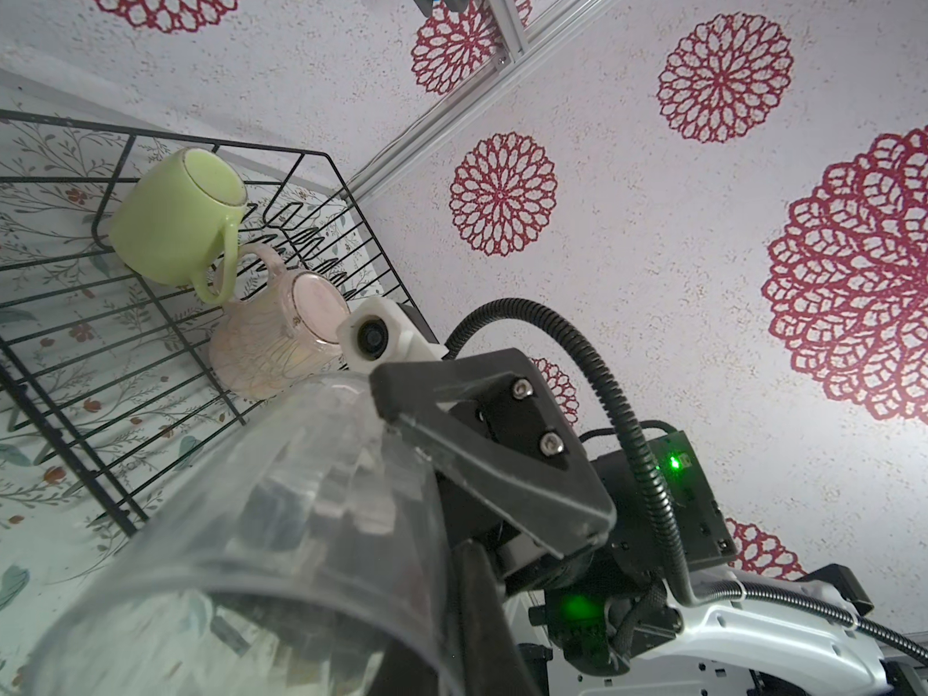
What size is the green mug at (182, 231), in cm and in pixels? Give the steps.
True size ~ 12.1 cm
Opposite edges: (160, 283), (215, 155)
Apparent size = sqrt((215 - 160)**2 + (283 - 155)**2) = 139 px
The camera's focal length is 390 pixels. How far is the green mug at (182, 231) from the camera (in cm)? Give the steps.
Distance from the camera = focal length * true size / apparent size = 390 * 12.1 / 139 = 33.9 cm
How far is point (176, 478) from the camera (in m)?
0.341
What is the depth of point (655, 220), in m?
0.637
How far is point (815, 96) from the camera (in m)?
0.541
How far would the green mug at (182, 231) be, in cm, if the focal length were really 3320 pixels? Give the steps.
Distance from the camera = focal length * true size / apparent size = 3320 * 12.1 / 139 = 289.0 cm
